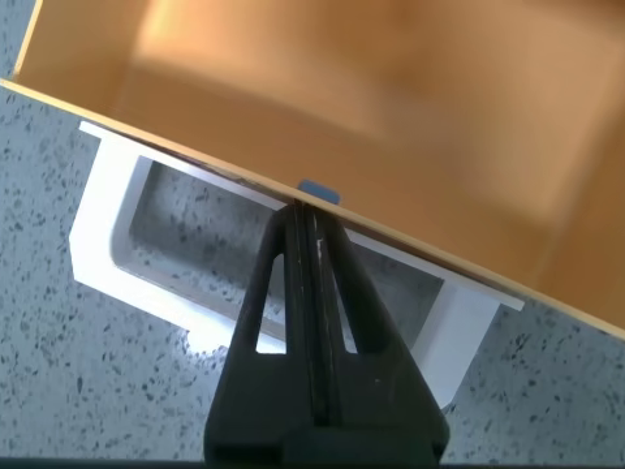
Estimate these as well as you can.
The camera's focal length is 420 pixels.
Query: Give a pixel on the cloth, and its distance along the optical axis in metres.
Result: cloth not found
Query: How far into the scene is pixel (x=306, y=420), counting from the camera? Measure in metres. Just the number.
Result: 0.067
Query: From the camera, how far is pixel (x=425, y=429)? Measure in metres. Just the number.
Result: 0.067
